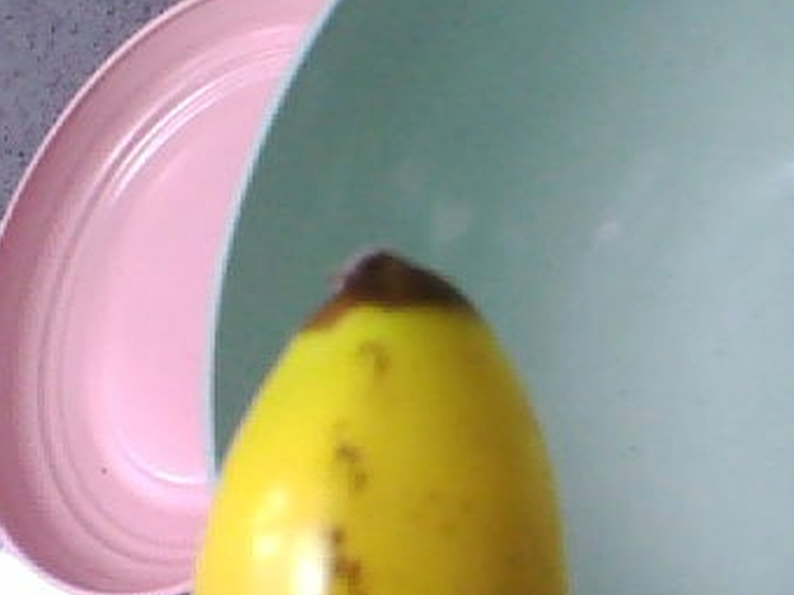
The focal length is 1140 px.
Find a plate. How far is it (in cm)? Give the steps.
Pixel: (87, 367)
Edge pixels: (51, 576), (188, 0)
Size in pixels = √((188 − 51)² + (576 − 0)²) = 592 px
Physical size ≈ 19.2 cm
Depth = focal length × physical size ÷ size in pixels = 1140 × 19.2 ÷ 592 = 37.0 cm
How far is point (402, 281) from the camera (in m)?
0.11
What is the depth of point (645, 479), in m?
0.24
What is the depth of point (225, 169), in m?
0.38
